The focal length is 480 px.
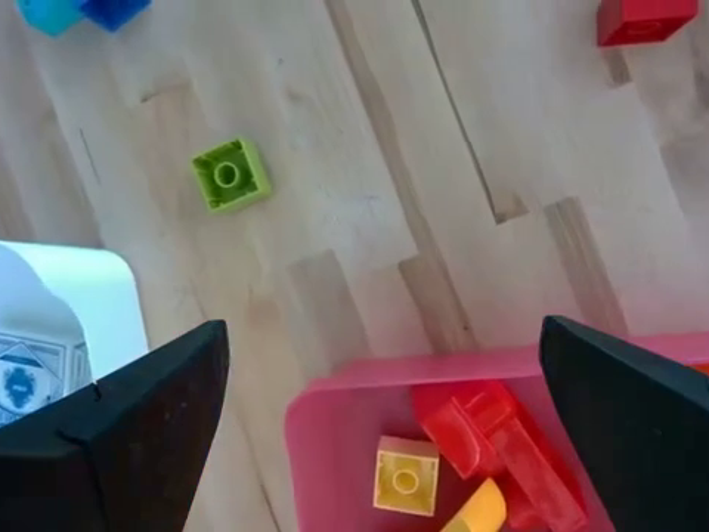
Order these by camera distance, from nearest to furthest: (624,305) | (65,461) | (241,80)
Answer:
(65,461)
(624,305)
(241,80)

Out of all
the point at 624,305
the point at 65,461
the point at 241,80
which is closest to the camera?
the point at 65,461

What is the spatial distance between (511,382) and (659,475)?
0.630ft

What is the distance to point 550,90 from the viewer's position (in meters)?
0.247

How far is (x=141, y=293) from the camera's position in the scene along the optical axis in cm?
29.2

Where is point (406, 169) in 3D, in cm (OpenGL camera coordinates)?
(2.9, 5.3, -26.1)

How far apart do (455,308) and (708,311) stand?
126mm

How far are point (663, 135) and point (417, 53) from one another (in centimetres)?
13.2

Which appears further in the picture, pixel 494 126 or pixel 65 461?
pixel 494 126

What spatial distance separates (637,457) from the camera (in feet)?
0.254

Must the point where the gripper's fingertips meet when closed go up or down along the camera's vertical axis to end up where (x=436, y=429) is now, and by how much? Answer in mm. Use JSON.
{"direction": "down", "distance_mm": 50}

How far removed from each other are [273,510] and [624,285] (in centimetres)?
23.7

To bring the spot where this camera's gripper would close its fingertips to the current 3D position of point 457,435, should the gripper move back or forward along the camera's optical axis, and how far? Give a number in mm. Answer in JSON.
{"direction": "forward", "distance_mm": 92}

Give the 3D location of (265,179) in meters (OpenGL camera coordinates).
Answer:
(-0.050, 0.048, -0.268)

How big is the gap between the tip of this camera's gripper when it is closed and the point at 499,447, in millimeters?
143

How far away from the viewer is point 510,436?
21.9 cm

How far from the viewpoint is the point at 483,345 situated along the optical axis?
0.861ft

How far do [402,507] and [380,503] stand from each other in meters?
0.012

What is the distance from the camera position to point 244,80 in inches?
10.70

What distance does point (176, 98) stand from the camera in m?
0.279

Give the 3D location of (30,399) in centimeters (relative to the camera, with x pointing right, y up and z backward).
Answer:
(-19.3, -8.0, -28.3)

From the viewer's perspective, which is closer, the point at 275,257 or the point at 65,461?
the point at 65,461

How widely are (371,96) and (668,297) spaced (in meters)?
0.187

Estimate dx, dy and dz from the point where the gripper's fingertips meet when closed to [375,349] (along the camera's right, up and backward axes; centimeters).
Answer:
(0.3, -2.9, -16.3)

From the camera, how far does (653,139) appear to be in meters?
0.241

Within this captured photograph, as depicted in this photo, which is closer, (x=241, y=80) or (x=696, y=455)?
(x=696, y=455)

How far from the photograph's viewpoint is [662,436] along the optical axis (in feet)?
0.236
